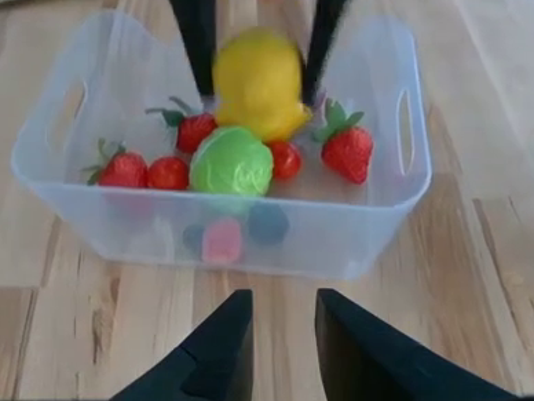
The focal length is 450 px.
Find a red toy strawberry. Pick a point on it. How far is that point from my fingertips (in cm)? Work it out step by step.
Where the fingertips would meet: pixel (290, 308), depth ≈ 10.9 cm
Red toy strawberry: pixel (347, 148), depth ≈ 28.6 cm
Forward = object depth - fingertip depth = 28.6 - 10.9 = 17.7 cm
Right of the fingertips ≈ 5.4 cm
Down from the fingertips ≈ -7.2 cm
Straight-line distance = sqrt(forward^2 + right^2 + down^2) = sqrt(17.7^2 + 5.4^2 + (-7.2)^2) = 19.9 cm
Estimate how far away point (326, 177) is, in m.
0.302
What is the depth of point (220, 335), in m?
0.080
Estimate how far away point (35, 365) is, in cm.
24.0
